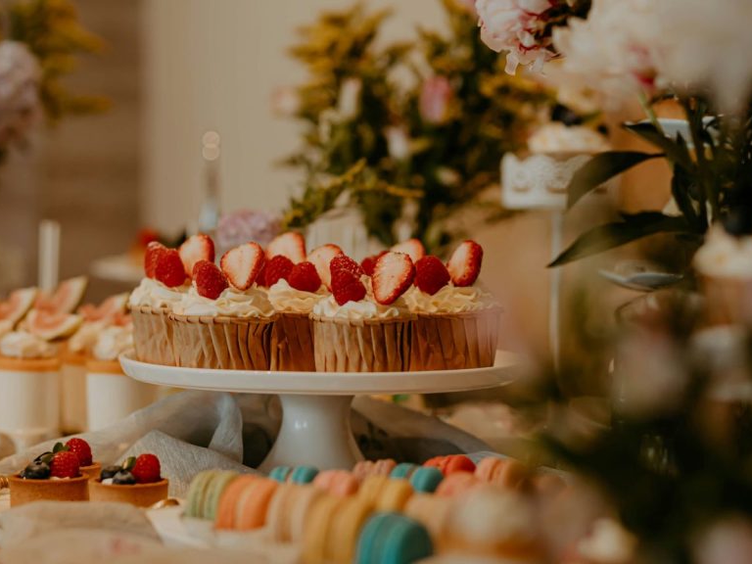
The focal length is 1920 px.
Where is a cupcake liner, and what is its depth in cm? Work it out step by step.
Location: (223, 341)
Opposite edges: (173, 338), (271, 345)
Size in pixels = √((271 - 173)² + (345 - 338)²) = 98 px
Actual size ≈ 6.7 cm
Distance = focal length · actual size / size in pixels = 1920 · 6.7 / 98 = 131.3 cm
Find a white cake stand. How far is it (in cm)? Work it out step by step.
Location: (321, 401)
Opposite edges: (128, 374), (517, 374)
Size in pixels = 517 - 128 = 389 px
Actual size ≈ 26.6 cm
Distance = focal length · actual size / size in pixels = 1920 · 26.6 / 389 = 131.3 cm
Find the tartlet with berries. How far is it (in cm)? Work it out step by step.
Location: (130, 482)
Opposite edges: (89, 488), (164, 478)
Size in pixels = √((164 - 89)² + (488 - 478)²) = 76 px
Actual size ≈ 4.8 cm
Distance = focal length · actual size / size in pixels = 1920 · 4.8 / 76 = 121.3 cm
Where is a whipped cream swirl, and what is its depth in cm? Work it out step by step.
Location: (226, 305)
Opposite edges: (173, 305), (271, 304)
Size in pixels = √((271 - 173)² + (305 - 304)²) = 98 px
Actual size ≈ 6.7 cm
Distance = focal length · actual size / size in pixels = 1920 · 6.7 / 98 = 131.3 cm
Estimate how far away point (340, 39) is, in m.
1.99
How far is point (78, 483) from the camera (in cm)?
124.9
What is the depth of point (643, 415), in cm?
94.3
